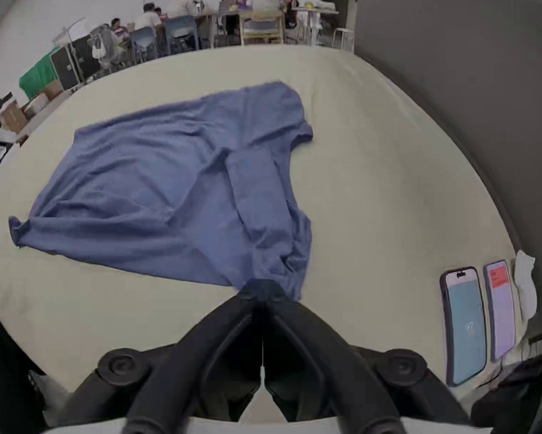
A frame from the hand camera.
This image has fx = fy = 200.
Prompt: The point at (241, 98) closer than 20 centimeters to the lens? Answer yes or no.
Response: no

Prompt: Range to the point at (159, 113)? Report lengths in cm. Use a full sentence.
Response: The point at (159, 113) lies at roughly 41.6 centimeters from the camera.

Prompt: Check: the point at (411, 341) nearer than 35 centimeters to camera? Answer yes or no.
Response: yes

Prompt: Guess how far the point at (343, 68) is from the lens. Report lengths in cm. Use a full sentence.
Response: The camera is separated from the point at (343, 68) by 63.5 centimeters.

